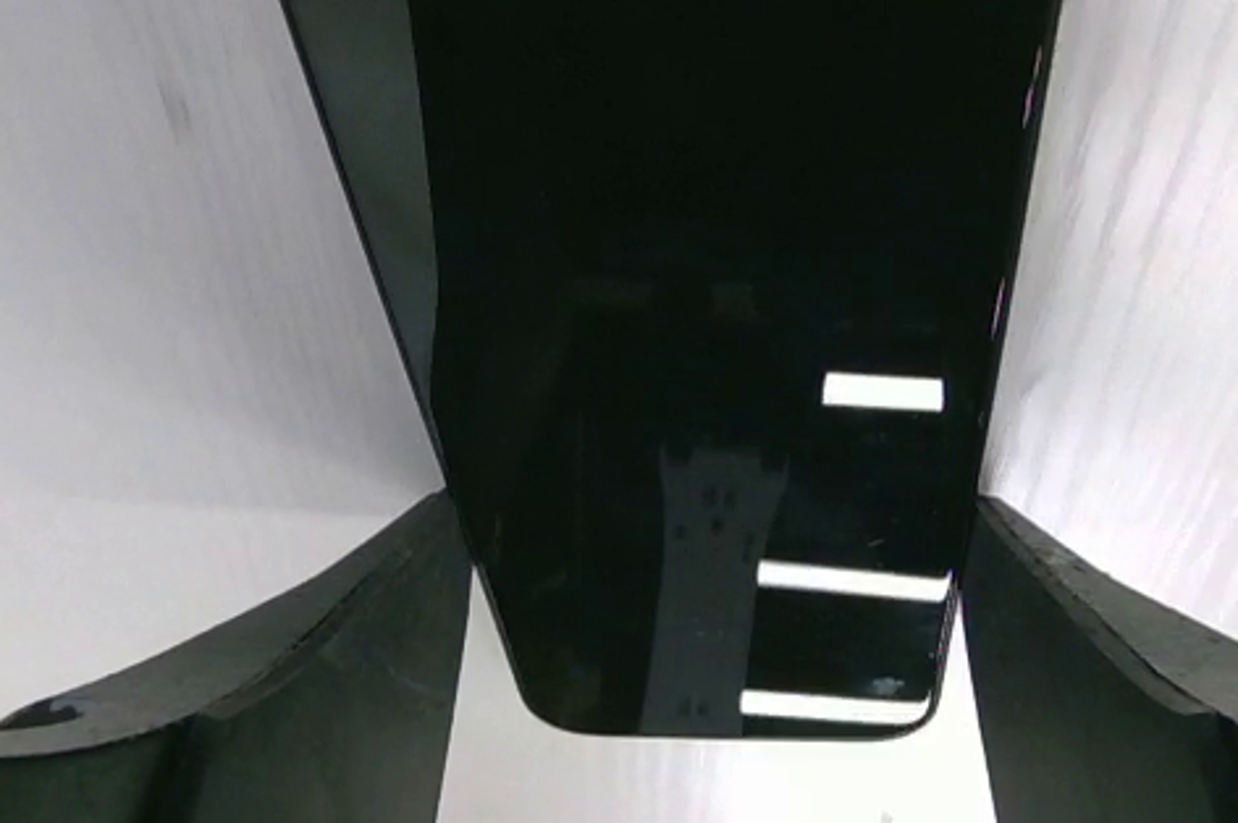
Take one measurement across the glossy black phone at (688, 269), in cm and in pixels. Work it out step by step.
Real span ≈ 6.9 cm
Edge pixels: (376, 269), (1011, 269)
Span in the image = 1011 - 376 = 635 px
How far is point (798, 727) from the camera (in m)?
0.168
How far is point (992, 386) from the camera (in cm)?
12.2
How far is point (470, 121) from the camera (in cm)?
10.1
